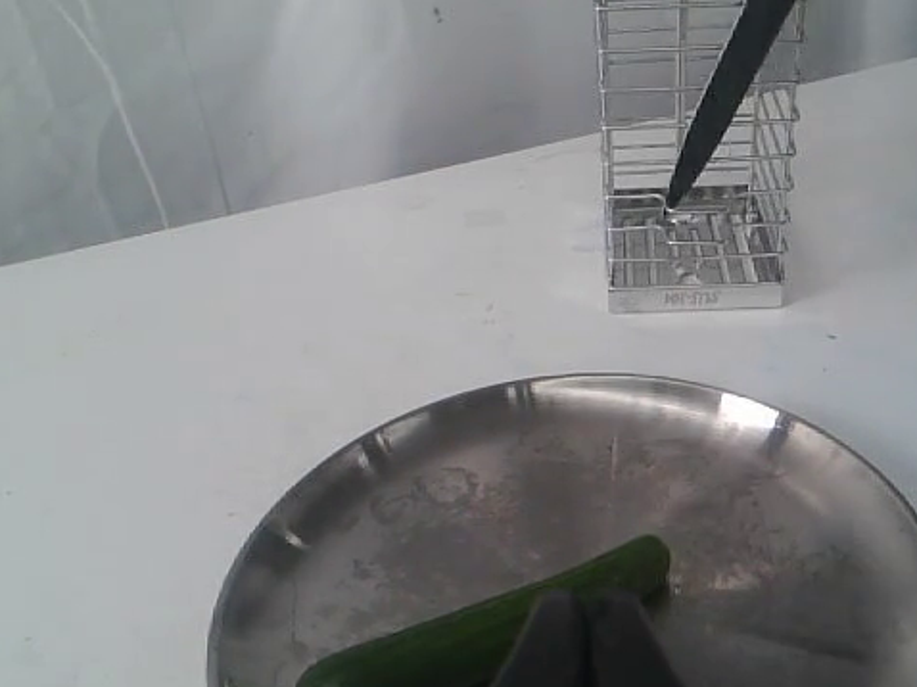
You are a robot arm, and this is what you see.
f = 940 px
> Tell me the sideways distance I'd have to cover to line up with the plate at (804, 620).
Should be 3 in right.
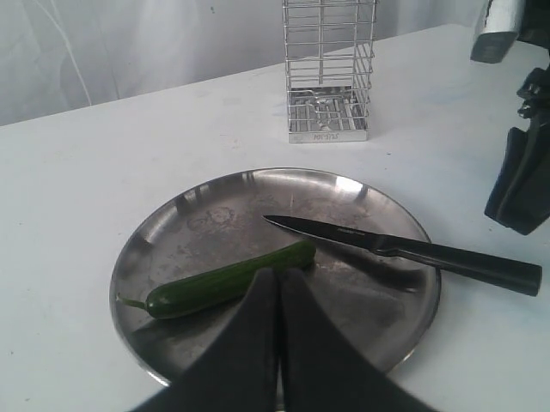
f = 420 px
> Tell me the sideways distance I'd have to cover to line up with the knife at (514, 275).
Should be 6 in right.
